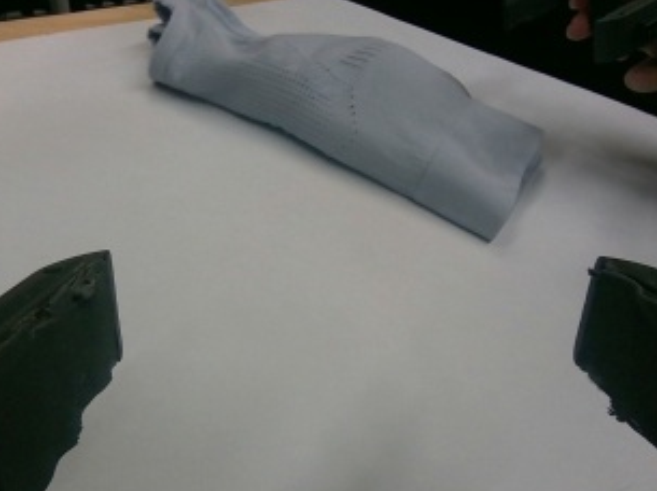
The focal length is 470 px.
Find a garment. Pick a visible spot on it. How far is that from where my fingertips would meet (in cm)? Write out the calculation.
Where the fingertips would meet: at (343, 285), depth ~ 11.4 cm
Garment: at (365, 115), depth ~ 29.6 cm
Forward = object depth - fingertip depth = 29.6 - 11.4 = 18.2 cm
Right of the fingertips ~ 2.9 cm
Down from the fingertips ~ -9.6 cm
Distance = sqrt(forward**2 + right**2 + down**2) = sqrt(18.2**2 + 2.9**2 + (-9.6)**2) = 20.8 cm
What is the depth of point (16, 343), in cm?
6.3
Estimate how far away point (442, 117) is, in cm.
29.4
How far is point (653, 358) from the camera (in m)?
0.071
